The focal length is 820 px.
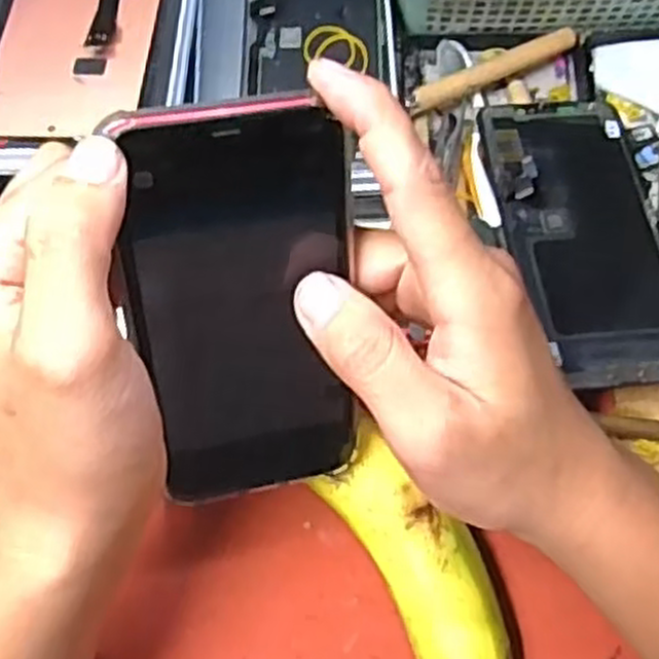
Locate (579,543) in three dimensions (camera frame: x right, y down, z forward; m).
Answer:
(0.080, 0.068, 0.269)

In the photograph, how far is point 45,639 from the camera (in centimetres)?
24.7

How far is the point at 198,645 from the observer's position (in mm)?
336

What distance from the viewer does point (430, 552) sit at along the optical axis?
314 mm

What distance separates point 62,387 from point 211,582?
0.530ft

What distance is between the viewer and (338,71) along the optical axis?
238 millimetres

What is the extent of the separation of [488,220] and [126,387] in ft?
0.707

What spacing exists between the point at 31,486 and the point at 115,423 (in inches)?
1.37

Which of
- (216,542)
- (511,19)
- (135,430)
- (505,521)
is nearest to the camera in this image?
(135,430)

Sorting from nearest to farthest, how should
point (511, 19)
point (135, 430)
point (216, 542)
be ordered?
point (135, 430)
point (216, 542)
point (511, 19)

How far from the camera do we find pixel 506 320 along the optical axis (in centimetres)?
24.8

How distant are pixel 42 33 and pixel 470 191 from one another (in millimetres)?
217

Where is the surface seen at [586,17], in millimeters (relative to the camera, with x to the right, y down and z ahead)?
(136, -165, 422)

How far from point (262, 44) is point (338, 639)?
283 mm

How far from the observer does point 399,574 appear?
31.8 cm

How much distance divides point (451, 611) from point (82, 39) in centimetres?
29.2

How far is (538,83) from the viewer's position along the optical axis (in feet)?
1.438

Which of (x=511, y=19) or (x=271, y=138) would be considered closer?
(x=271, y=138)

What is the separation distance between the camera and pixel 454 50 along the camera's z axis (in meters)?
0.431

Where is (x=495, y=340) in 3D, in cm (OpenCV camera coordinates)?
(5.0, 0.3, 24.8)

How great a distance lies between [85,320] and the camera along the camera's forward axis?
211mm

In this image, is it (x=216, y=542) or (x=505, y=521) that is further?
(x=216, y=542)
